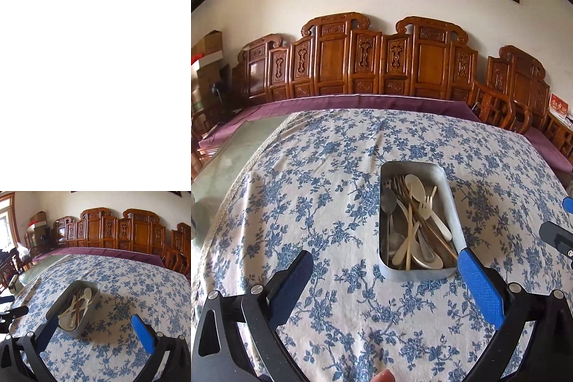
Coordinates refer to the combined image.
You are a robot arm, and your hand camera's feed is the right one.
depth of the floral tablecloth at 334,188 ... 36.1 cm
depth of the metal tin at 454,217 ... 26.8 cm
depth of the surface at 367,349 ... 16.6 cm
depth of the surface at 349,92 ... 116.6 cm
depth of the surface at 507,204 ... 34.7 cm
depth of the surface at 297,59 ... 100.4 cm
